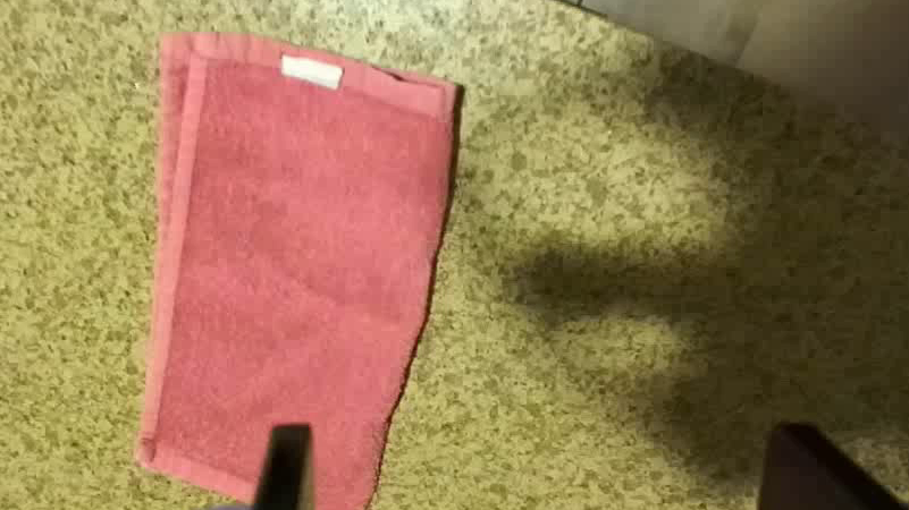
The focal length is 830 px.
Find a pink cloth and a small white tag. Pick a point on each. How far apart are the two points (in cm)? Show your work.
Pink cloth: at (303, 164), depth: about 42.2 cm
Small white tag: at (313, 70), depth: about 40.1 cm
Gap in the image plane: about 4.1 cm
Depth gap = 42.2 - 40.1 = 2.1 cm
Total distance = sqrt(gap in the image plane^2 + depth gap^2) = sqrt(4.1^2 + 2.1^2) = 4.6 cm
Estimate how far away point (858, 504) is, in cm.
12.9
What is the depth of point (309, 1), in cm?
38.8
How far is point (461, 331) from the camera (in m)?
0.448
